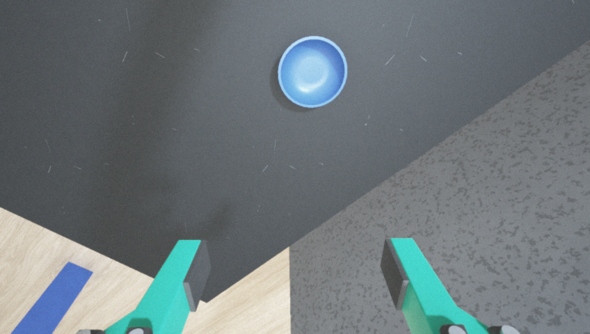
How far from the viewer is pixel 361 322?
644 millimetres

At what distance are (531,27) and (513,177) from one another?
0.382m

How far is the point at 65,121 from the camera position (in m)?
0.376

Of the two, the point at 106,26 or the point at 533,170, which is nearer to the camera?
the point at 106,26

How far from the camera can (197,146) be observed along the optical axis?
0.404 meters

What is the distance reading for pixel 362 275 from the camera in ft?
2.366

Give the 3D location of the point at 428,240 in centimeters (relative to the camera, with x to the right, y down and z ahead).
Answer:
(32.1, 17.6, 64.9)

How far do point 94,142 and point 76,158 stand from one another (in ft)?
0.144

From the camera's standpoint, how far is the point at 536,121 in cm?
63.8

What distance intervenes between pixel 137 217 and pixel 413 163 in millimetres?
745

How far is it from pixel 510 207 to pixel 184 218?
2.136 ft

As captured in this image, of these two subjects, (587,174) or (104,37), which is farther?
(587,174)

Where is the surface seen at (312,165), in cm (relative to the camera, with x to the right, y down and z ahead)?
(2.8, -0.2, 43.0)

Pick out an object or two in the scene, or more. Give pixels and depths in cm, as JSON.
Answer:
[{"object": "bowl", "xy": [312, 72], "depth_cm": 34.7}]

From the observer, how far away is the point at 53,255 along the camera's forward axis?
171.0cm

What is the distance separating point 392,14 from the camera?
1.044 feet

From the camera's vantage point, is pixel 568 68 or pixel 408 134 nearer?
pixel 408 134

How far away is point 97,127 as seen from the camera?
383 millimetres
